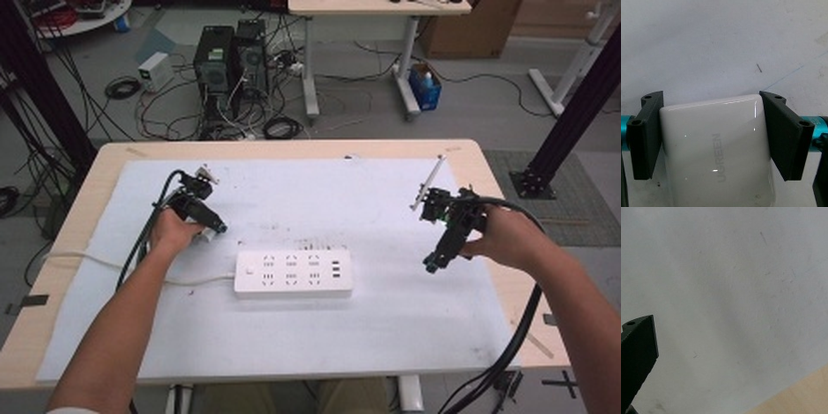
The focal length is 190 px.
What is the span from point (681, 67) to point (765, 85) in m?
0.05

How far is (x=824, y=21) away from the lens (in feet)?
0.40

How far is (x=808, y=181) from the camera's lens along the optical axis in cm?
11.5

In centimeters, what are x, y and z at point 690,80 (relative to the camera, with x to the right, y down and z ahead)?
(-2.0, -1.3, 10.7)

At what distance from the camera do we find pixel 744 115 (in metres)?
0.08

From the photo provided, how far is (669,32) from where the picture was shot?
0.349 feet

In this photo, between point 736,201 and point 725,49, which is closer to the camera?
point 736,201

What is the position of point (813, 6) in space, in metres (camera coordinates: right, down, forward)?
(0.051, -0.056, 0.120)

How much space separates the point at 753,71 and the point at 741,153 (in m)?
0.05

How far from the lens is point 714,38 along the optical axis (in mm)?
110

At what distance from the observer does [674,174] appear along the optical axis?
0.254 feet

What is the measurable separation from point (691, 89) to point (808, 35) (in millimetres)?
75

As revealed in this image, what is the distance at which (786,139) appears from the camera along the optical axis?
0.251 ft

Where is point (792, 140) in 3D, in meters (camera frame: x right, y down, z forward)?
(0.024, 0.013, 0.074)

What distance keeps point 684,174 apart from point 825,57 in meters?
0.10

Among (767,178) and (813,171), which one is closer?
(767,178)

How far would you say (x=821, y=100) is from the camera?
0.12 metres

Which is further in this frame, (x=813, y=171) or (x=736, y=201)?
(x=813, y=171)

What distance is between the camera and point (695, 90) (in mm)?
107

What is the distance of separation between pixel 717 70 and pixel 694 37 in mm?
23

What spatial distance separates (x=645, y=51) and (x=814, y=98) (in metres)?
0.10
